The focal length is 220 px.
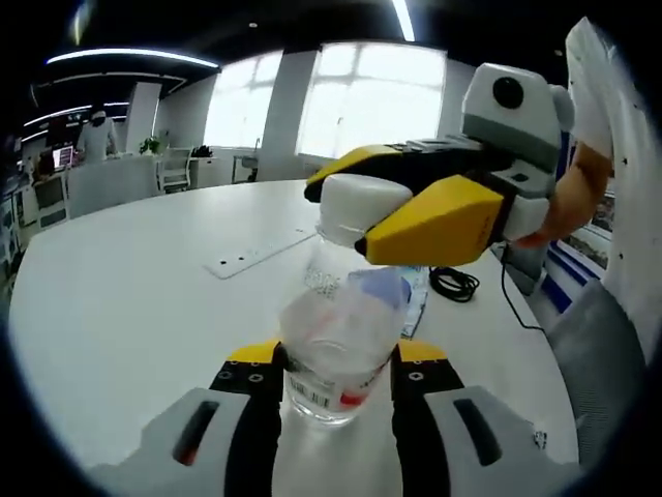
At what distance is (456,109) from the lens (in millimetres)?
1803

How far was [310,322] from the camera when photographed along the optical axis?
8.3 centimetres

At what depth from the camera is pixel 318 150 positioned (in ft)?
8.763

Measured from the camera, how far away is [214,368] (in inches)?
6.02

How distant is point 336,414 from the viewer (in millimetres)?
105

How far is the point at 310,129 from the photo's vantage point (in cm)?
262.1

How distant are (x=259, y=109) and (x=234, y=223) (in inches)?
130.79

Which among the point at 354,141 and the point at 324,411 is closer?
the point at 324,411

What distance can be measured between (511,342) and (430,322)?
0.529 ft

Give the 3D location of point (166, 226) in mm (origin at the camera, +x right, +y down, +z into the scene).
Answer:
(-393, -48, 387)

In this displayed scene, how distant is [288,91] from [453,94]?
7.241ft

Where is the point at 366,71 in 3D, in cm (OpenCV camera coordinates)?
(38.1, -222.0, 209.0)

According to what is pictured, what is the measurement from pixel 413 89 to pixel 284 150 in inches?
74.49

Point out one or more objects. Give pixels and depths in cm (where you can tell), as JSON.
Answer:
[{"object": "black cable", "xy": [455, 282]}, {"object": "power strip", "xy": [259, 254], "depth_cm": 37.0}, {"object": "white cap", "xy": [357, 204], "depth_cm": 5.9}, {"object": "white bench", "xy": [134, 300]}]

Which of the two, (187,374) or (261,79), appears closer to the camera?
(187,374)

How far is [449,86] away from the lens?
1.733 metres

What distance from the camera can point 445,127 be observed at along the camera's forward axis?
1.934 m

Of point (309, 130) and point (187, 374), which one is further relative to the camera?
point (309, 130)
